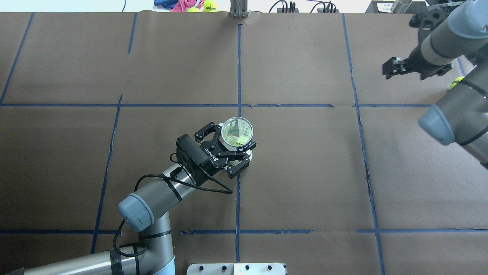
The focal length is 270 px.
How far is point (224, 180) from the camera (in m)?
0.811
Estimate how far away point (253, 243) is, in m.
0.740
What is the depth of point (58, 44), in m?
0.976
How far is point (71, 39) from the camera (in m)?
0.982
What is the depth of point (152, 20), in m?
1.017
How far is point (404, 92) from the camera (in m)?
0.923
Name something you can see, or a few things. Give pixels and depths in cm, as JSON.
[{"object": "steel cup", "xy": [398, 6], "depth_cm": 107.9}]
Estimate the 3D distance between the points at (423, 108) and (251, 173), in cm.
62.1
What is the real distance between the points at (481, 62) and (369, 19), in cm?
64.0
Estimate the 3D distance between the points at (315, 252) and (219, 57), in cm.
71.1
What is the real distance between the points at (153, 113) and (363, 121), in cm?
69.2
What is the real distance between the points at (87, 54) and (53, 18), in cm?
22.9
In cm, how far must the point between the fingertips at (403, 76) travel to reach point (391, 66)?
11.9
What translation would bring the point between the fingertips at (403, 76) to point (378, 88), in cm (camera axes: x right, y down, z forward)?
1.1, 0.2, 17.1
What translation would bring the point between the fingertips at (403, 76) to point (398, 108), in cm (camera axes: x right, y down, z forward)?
6.5, 7.6, 14.0
